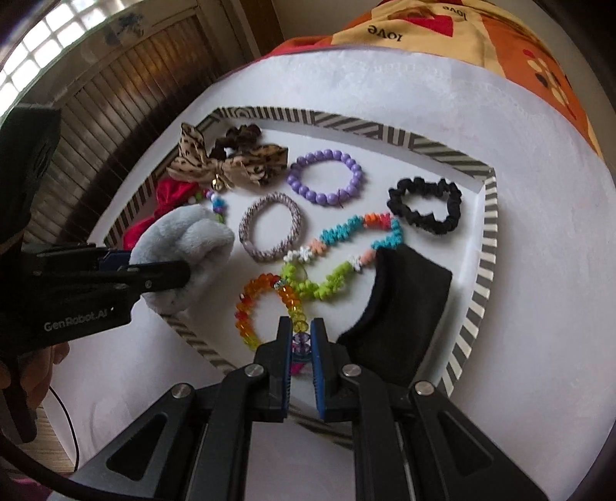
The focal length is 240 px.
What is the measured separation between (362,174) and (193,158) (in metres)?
0.17

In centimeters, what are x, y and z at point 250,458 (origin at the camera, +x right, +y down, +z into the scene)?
(-3.4, 14.2, 12.6)

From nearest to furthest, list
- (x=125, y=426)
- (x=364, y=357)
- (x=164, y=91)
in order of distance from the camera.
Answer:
(x=364, y=357)
(x=125, y=426)
(x=164, y=91)

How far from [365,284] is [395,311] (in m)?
0.04

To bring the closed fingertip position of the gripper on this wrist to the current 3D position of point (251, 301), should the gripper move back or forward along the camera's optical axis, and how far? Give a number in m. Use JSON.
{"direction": "forward", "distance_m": 0.043}

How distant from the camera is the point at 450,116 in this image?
17.8cm

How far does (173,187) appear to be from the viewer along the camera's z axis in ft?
0.75

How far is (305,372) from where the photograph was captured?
144 millimetres

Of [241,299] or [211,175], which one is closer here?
[241,299]

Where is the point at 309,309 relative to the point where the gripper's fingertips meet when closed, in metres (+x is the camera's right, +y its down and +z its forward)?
(0.007, -0.005, 0.033)

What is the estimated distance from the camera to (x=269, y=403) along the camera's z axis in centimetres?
6.7

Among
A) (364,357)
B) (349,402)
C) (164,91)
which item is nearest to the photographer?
(349,402)

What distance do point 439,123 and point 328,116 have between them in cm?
12.1

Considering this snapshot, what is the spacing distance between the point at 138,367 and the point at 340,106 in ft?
1.15

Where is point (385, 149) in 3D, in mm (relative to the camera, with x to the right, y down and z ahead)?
(85, -109, 196)

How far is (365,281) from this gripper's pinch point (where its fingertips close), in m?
0.06

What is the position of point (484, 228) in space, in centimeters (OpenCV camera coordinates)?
(14.1, -2.6, 13.5)

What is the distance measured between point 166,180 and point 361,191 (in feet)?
0.71

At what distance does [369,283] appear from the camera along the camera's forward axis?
6.31 inches

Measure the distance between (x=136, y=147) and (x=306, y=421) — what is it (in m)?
0.55

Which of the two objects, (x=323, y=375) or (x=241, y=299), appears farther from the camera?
(x=241, y=299)

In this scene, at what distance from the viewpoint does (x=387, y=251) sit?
0.468 feet

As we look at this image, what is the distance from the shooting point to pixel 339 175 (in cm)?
20.3

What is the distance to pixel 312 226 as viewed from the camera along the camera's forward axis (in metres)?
0.19

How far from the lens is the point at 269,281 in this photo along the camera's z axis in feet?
0.56

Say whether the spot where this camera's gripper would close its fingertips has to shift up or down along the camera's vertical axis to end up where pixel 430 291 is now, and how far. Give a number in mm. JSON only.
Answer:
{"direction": "up", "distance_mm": 21}

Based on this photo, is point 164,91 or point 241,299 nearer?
point 241,299
